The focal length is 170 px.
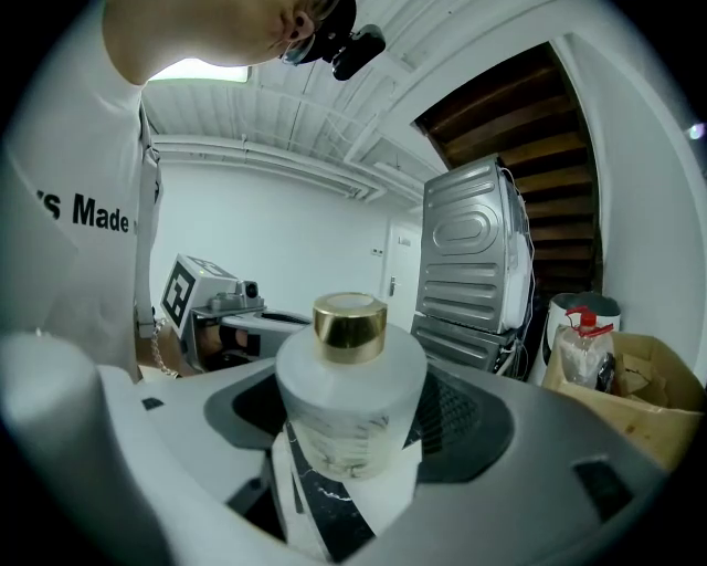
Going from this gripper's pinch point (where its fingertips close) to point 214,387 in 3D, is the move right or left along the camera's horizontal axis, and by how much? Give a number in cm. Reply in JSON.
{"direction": "left", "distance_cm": 4.5}

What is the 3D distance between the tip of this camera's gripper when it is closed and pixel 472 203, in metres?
0.920

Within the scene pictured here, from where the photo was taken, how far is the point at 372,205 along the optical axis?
2503mm

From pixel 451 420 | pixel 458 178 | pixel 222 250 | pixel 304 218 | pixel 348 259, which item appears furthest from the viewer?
pixel 348 259

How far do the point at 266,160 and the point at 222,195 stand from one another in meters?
0.673

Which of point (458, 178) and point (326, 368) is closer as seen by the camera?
point (326, 368)

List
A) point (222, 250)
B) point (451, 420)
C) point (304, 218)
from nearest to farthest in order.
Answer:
1. point (451, 420)
2. point (222, 250)
3. point (304, 218)

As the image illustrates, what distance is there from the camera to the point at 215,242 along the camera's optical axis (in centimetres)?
156.8

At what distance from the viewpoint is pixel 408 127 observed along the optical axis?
43.75 inches

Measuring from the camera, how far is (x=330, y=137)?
155.7cm

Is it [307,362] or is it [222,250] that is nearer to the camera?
[307,362]

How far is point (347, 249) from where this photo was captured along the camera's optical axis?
233.6 centimetres

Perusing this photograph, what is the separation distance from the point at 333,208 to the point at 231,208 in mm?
1300

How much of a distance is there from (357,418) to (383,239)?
8.909ft

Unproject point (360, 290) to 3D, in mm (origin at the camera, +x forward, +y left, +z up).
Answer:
(2462, -89, -152)

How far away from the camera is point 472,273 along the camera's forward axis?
2.233 ft

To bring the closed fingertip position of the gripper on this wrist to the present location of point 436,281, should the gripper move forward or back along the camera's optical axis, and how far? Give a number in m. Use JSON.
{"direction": "forward", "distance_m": 0.747}

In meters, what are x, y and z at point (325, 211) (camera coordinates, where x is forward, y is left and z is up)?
(2.156, 0.398, 0.927)

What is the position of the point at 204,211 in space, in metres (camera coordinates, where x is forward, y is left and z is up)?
(1.470, 1.735, 0.791)

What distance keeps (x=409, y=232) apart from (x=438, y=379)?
10.219ft

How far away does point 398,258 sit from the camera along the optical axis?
2.779 metres

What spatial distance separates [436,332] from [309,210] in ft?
6.560

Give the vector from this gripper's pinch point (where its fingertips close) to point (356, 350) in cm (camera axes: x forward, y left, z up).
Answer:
(-4.9, -0.8, 2.7)

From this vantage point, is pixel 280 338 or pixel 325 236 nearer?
pixel 280 338

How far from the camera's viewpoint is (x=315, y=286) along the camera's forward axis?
2143mm

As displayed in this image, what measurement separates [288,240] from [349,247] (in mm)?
839

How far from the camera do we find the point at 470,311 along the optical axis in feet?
2.201
